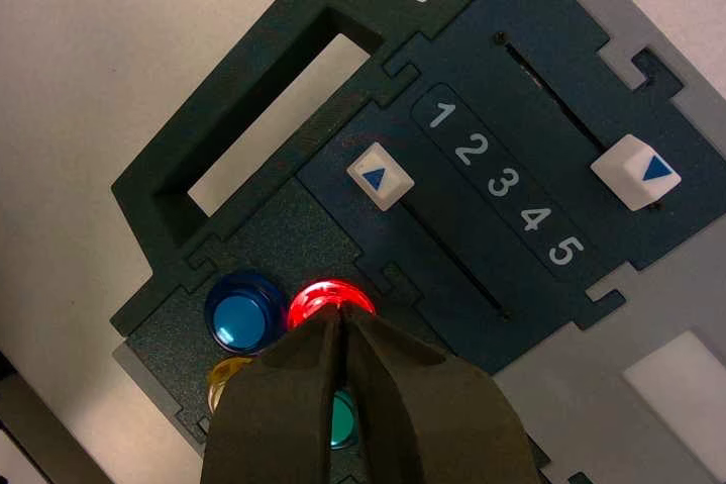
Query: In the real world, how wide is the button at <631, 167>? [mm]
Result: To fit around the button at <631, 167>, the fingers should spread 19 millimetres.
